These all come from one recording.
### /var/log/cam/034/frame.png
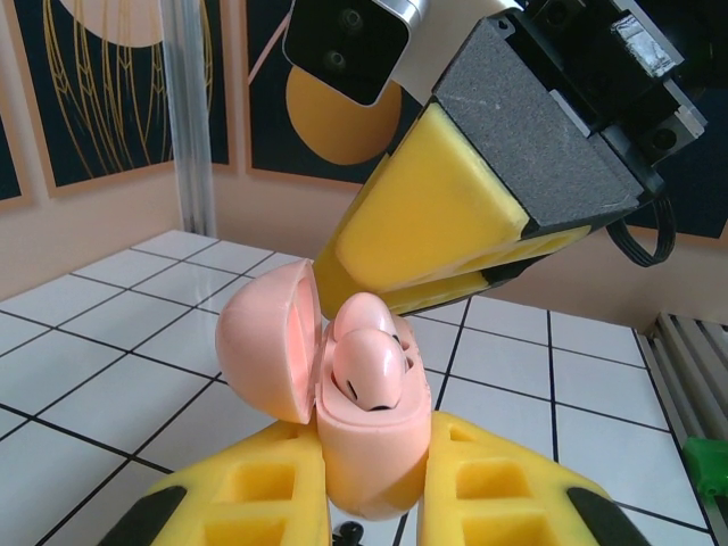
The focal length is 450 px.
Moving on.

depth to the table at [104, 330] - 47 centimeters
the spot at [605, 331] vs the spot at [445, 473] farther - the spot at [605, 331]
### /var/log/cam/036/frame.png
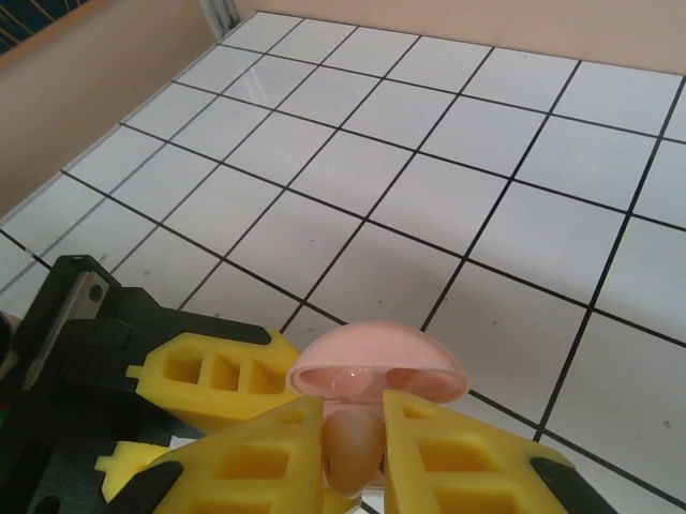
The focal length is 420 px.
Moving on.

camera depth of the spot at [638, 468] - 25 centimeters
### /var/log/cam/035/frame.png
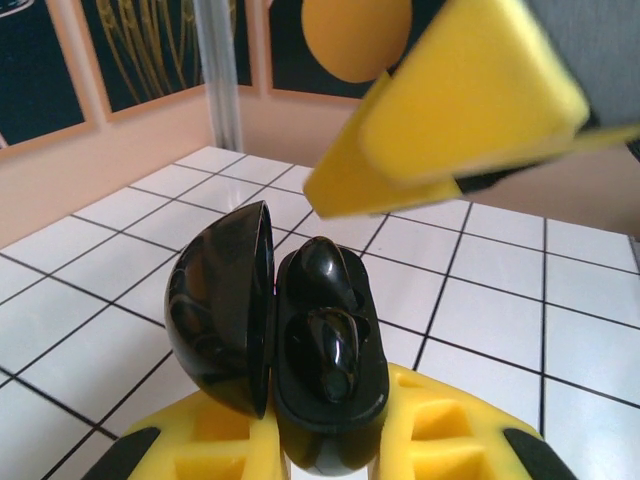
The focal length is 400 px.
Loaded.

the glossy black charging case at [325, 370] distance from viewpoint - 6 centimeters
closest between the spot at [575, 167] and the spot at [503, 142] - the spot at [503, 142]
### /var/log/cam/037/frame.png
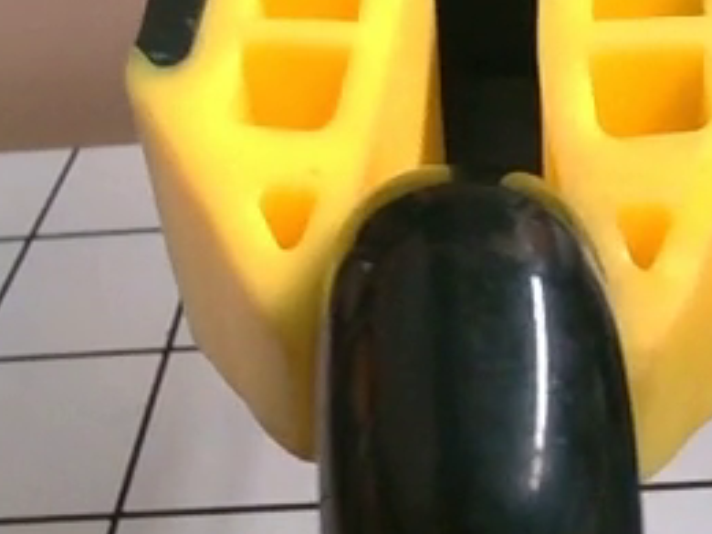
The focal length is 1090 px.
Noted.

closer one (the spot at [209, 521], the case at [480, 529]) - the case at [480, 529]
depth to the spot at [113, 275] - 59 centimeters
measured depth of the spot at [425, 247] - 7 centimeters
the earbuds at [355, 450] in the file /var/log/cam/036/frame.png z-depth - 8 centimeters
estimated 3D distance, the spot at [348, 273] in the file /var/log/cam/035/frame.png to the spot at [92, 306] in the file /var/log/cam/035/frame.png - 40 centimeters
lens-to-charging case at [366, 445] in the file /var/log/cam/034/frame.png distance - 7 centimeters
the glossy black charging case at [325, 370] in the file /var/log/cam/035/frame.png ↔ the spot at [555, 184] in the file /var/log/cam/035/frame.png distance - 64 centimeters
